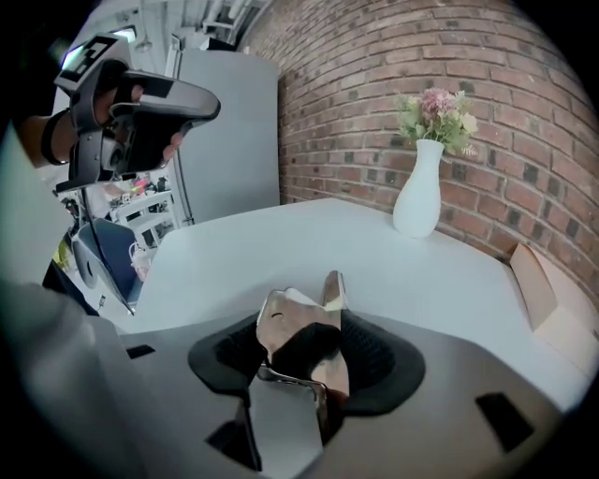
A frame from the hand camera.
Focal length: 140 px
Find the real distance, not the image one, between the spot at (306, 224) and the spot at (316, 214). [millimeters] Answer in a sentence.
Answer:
The segment joining the spot at (306, 224) and the spot at (316, 214) has a length of 86 mm.
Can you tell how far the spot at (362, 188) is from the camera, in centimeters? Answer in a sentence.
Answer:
The camera sees the spot at (362, 188) at a depth of 48.6 cm.
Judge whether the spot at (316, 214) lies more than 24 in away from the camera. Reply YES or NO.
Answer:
NO
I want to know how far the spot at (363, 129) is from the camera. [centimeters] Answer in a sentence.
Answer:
The spot at (363, 129) is at a depth of 39.4 cm.
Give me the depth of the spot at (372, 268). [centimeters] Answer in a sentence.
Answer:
From the lens, the spot at (372, 268) is about 19.8 cm away.
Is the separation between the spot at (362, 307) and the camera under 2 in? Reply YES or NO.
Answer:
NO
